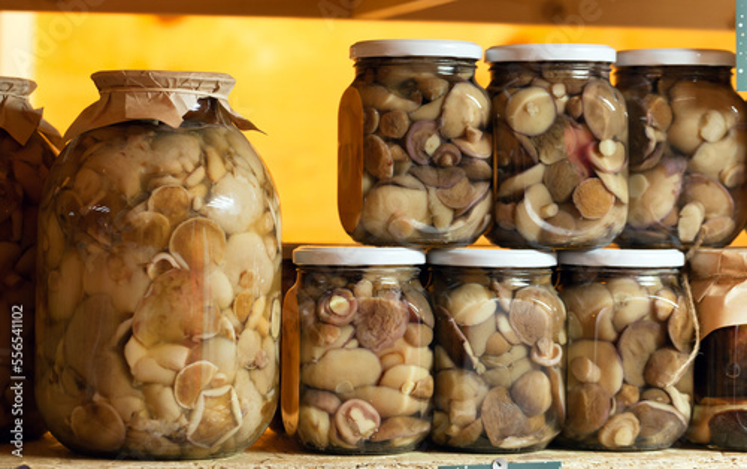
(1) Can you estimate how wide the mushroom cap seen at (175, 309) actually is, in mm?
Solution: 48
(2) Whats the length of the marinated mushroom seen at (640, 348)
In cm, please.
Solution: 4.1
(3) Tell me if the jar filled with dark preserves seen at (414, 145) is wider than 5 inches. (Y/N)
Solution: N.
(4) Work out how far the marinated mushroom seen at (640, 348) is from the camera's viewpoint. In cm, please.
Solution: 98.3
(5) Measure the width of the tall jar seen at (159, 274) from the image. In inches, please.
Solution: 5.8
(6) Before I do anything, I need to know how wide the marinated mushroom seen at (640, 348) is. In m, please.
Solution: 0.025
